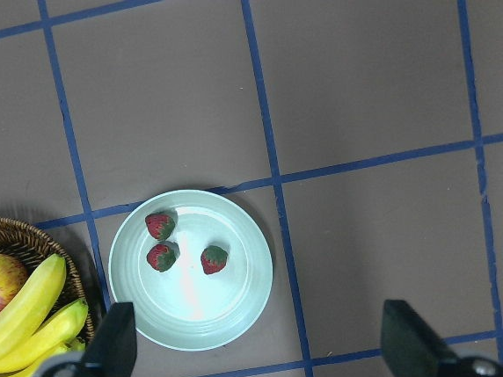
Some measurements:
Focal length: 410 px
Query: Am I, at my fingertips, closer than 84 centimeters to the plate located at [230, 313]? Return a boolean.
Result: True
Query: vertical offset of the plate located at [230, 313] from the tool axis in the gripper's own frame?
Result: 16.0 centimeters down
